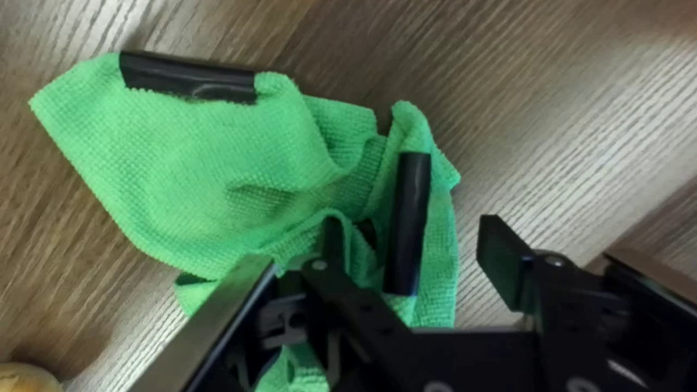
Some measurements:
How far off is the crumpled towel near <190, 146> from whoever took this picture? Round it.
about 15cm

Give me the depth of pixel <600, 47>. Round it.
about 15cm

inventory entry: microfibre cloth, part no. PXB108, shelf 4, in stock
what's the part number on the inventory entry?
the part number is PXB108.

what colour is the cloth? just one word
green

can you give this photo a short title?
crumpled green cloth by a gripper

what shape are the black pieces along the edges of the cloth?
they're long, narrow rectangular strips.

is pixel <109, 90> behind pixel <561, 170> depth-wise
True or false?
false

